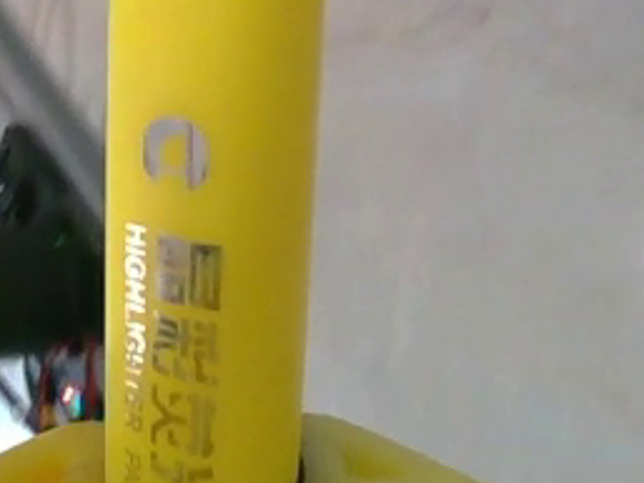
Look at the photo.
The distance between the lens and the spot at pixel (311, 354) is 13.1 inches.
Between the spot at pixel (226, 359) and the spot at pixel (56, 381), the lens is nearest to the spot at pixel (226, 359).
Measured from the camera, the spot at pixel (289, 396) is 2.9 inches away.
